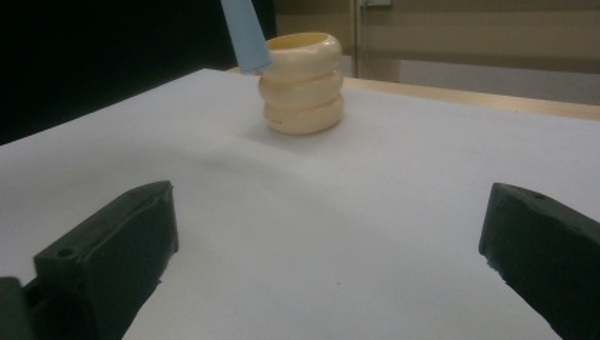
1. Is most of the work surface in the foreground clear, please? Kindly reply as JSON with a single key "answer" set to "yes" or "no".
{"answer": "yes"}
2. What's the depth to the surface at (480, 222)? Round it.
9 inches
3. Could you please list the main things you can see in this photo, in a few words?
Cream ribbed container, light blue stick-like object, white tabletop, dark gripper fingers
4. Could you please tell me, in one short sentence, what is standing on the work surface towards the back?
A cream ribbed container is standing on the white surface.
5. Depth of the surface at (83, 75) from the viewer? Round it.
21 inches
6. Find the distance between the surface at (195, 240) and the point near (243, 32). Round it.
7 inches
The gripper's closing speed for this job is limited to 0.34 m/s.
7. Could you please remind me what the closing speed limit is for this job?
0.34 m/s
